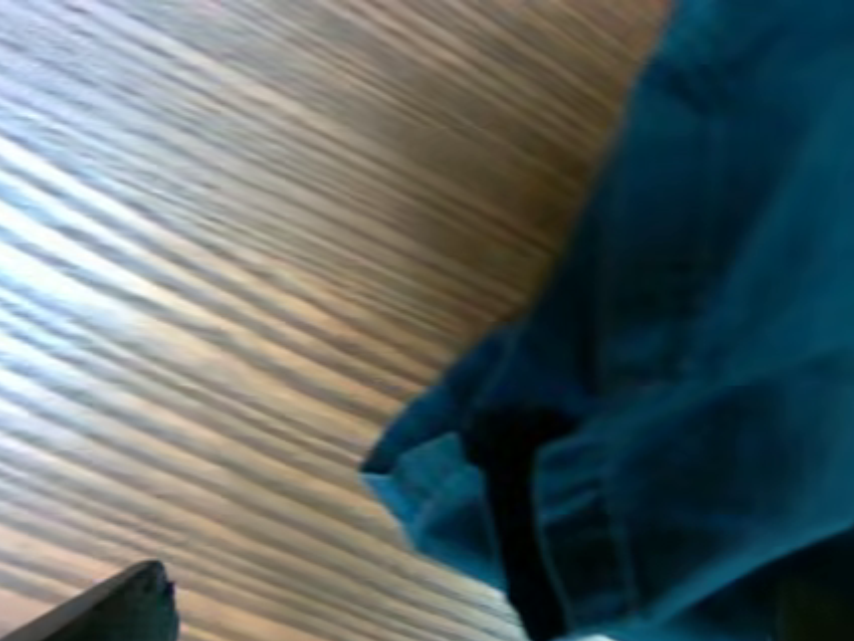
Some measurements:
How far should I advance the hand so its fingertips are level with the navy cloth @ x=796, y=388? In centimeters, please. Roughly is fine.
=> 7 centimetres
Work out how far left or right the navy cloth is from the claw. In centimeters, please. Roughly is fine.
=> right by 8 centimetres
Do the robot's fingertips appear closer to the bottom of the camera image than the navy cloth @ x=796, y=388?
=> yes
